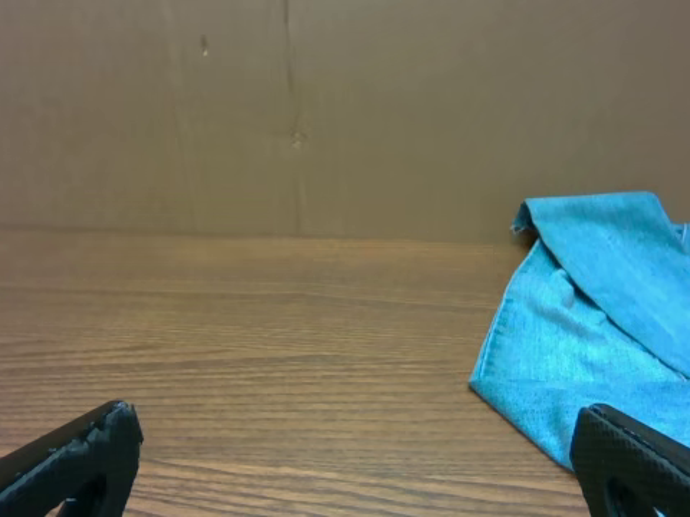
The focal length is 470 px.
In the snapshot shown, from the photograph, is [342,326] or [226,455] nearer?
[226,455]

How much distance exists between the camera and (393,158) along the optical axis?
23.15 inches

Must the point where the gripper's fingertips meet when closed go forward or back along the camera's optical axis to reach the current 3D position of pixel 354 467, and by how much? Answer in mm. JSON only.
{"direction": "forward", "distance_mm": 209}

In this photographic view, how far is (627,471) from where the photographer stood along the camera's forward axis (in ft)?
0.25

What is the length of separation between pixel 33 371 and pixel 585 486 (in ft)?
1.43

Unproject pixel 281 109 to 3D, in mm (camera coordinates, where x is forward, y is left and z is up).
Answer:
(570, 78, 182)

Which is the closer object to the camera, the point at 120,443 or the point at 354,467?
the point at 120,443

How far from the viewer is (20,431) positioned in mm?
334

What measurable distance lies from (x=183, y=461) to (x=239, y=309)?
0.19 metres

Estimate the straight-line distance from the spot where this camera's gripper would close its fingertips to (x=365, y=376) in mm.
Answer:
295

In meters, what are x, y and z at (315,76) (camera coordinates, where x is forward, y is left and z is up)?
(0.551, 0.035, 0.215)

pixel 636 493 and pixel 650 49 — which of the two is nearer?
pixel 636 493

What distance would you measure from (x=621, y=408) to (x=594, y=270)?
0.22 meters

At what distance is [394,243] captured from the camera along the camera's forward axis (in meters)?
0.62

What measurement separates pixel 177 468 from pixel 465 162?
1.508ft

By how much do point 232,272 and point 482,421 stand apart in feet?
1.09

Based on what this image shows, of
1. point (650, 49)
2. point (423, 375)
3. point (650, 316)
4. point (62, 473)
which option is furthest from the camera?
point (650, 49)

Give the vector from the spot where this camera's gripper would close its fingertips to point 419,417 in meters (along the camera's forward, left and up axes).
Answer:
(0.248, -0.053, -0.083)

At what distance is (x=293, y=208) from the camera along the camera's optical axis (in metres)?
0.63

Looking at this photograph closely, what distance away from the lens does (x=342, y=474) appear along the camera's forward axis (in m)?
0.30

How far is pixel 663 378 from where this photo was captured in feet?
1.15

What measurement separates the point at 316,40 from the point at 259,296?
298 millimetres

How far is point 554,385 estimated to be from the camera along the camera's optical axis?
1.147 ft

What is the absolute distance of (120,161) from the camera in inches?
24.33

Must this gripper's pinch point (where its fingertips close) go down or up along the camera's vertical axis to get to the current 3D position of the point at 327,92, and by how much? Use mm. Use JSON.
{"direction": "up", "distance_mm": 233}

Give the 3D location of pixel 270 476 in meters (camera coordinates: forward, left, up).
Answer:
(0.299, 0.047, -0.139)

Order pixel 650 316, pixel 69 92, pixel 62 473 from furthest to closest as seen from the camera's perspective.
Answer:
pixel 69 92 > pixel 650 316 > pixel 62 473
